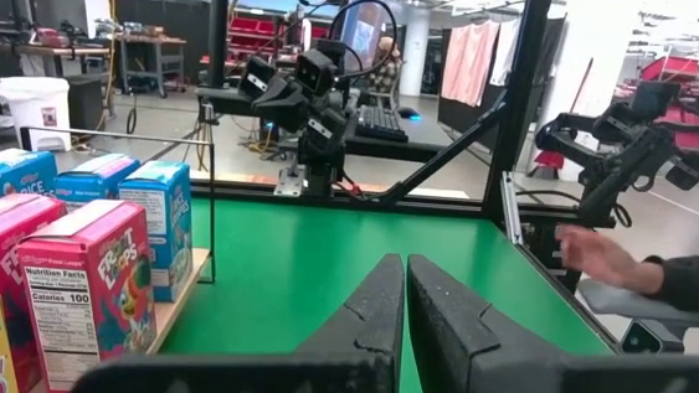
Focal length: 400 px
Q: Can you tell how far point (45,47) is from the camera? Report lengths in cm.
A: Around 391 cm
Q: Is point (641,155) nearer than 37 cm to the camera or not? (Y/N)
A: N
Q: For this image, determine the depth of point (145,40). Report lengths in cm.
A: Around 496 cm
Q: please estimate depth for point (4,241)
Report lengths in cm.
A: Around 26 cm
